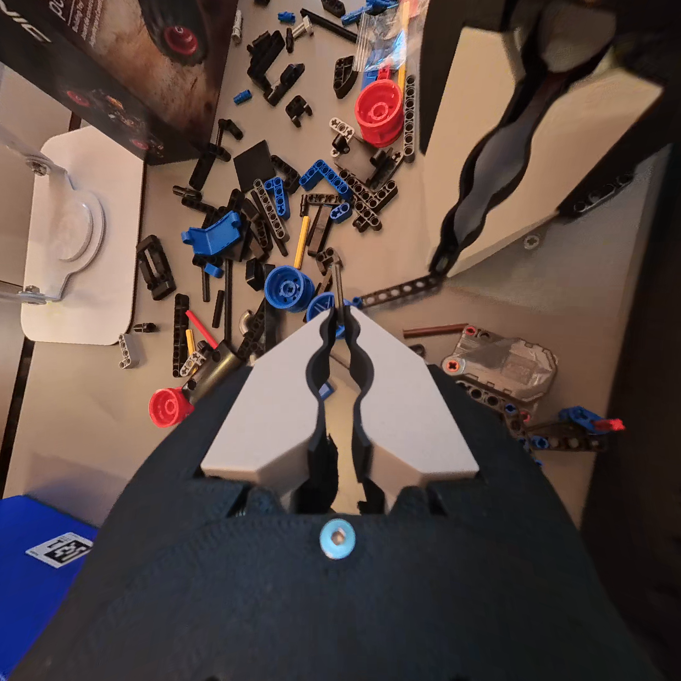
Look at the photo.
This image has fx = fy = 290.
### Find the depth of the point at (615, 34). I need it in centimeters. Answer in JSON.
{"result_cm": 8.1}

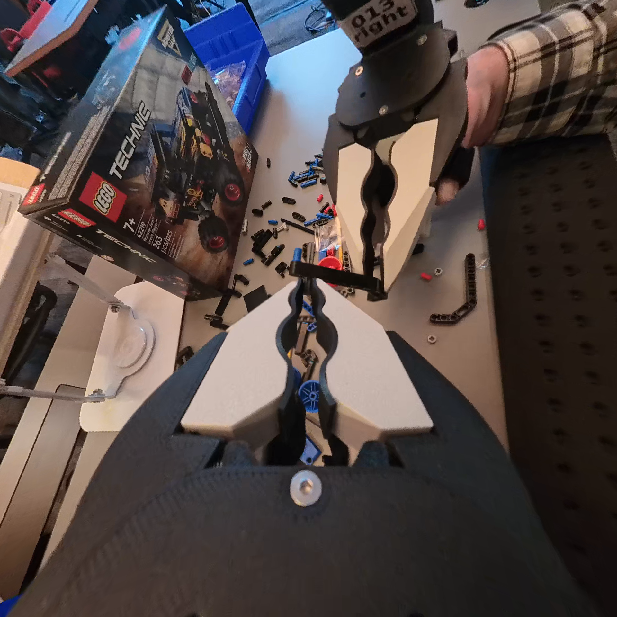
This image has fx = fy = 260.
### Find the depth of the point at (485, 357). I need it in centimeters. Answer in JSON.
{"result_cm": 22.8}

